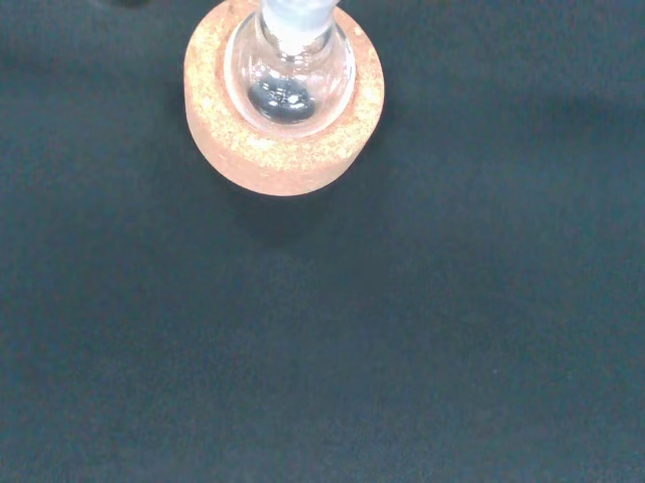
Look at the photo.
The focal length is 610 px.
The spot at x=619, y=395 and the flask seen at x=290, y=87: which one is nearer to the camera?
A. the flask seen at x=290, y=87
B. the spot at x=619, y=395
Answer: A
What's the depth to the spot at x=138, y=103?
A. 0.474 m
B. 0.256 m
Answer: B
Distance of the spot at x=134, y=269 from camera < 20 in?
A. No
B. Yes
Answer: B
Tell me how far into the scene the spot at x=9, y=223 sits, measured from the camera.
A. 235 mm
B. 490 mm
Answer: A
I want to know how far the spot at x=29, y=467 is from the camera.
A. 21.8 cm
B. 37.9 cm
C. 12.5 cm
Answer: A
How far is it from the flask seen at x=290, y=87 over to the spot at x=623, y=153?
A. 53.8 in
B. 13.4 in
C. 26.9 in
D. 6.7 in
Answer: D
